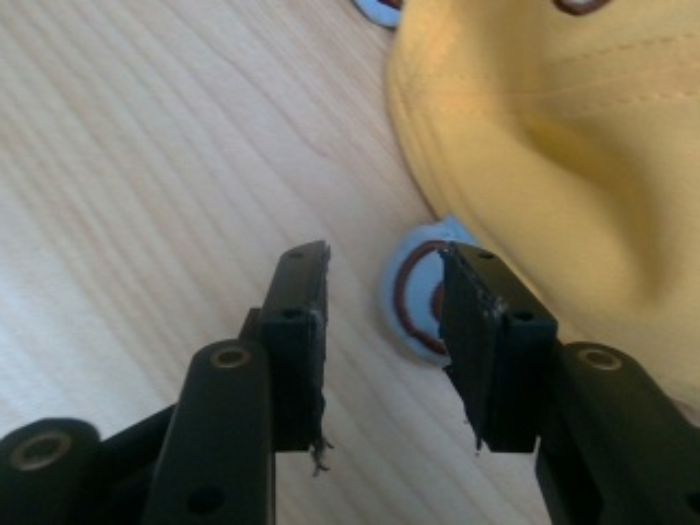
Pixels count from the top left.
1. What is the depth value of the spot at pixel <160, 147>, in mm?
147 millimeters
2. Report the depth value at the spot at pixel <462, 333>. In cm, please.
9.2 centimeters
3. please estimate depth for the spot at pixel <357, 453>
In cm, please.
13.9 centimeters
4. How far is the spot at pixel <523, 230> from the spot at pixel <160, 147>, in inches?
4.5 inches
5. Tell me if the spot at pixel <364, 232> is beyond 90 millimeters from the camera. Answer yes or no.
Yes
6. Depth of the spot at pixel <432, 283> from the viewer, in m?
0.148 meters
